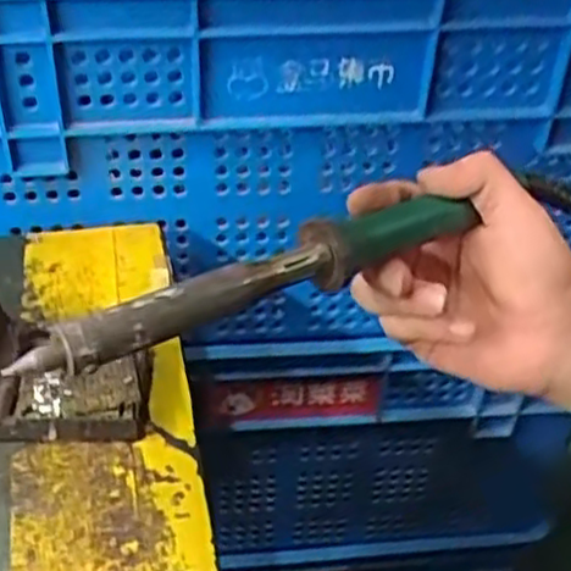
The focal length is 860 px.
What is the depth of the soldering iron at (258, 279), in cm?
35.9
